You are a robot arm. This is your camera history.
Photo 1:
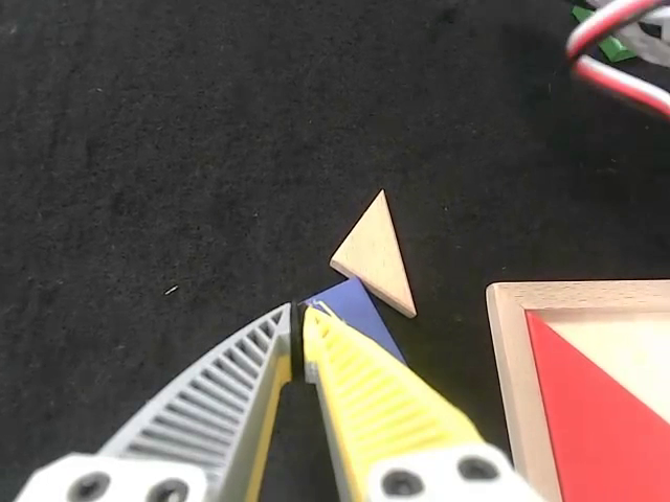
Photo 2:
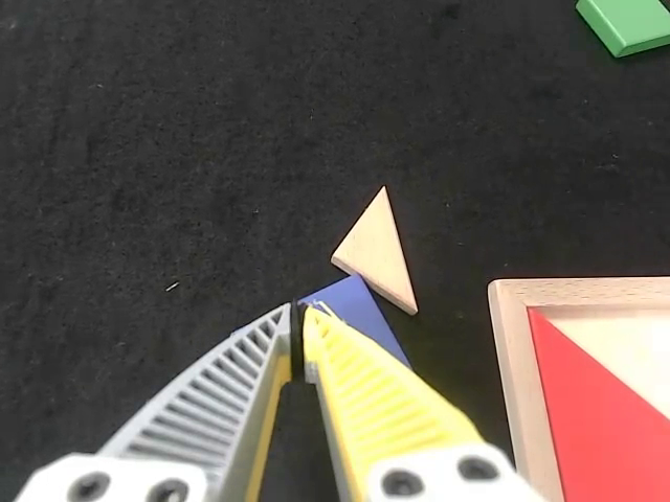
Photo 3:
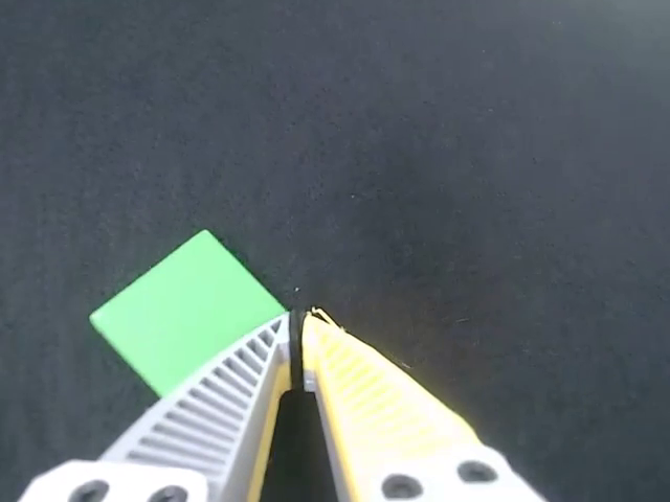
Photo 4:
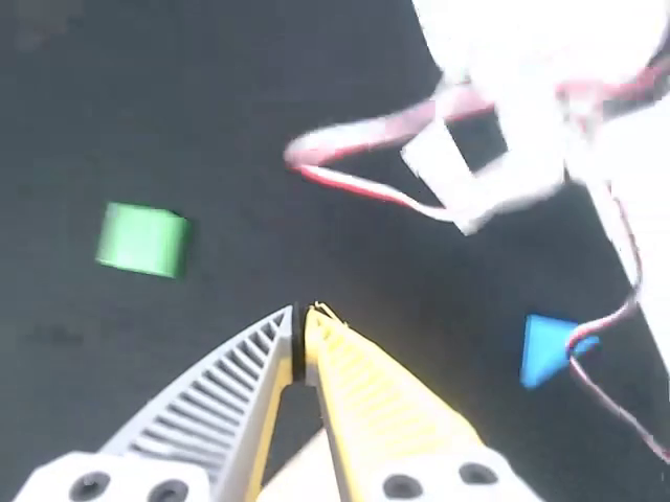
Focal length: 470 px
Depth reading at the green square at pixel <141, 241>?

26.8 cm.

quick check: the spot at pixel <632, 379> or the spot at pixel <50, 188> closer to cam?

The spot at pixel <632, 379>.

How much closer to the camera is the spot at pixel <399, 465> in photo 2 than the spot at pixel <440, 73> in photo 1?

14.0 cm.

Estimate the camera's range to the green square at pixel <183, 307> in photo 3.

12.9 cm.

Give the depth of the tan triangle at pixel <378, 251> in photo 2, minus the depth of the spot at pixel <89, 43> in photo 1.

-3.7 cm.

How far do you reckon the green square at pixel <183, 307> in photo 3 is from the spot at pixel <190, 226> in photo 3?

2.5 cm.

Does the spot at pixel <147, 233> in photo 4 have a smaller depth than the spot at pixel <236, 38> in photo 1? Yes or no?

No.

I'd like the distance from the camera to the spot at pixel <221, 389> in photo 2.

9.6 cm.

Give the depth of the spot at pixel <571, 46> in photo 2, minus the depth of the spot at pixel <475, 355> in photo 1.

5.8 cm.

